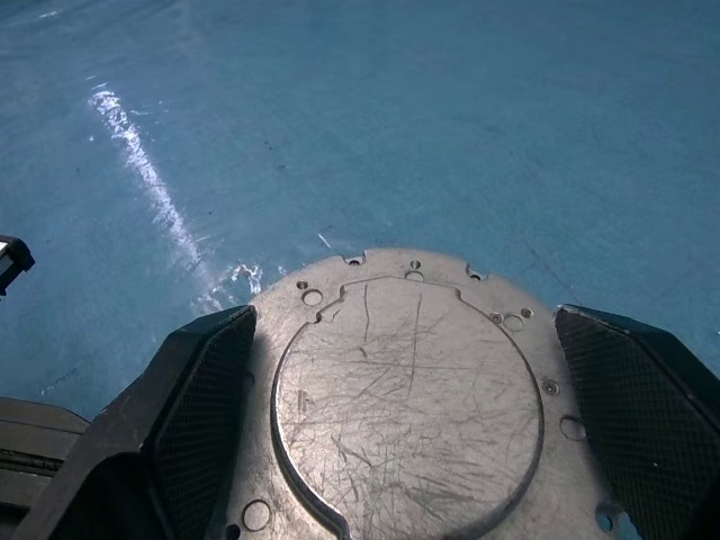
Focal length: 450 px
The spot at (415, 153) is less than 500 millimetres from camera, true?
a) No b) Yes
b
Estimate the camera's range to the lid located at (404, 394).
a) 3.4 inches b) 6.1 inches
a
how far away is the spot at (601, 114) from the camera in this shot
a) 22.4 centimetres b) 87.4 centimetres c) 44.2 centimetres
a
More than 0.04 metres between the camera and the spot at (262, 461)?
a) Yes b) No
a
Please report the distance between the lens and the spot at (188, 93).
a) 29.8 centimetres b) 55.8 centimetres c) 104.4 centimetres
a
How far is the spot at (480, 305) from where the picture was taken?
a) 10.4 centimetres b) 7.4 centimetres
a
